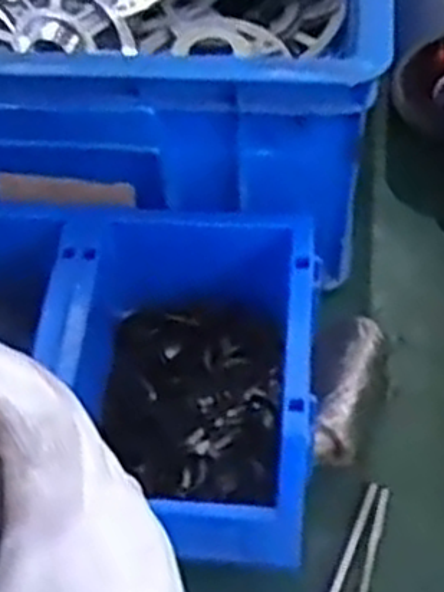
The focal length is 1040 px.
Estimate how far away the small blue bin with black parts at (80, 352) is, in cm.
46.6
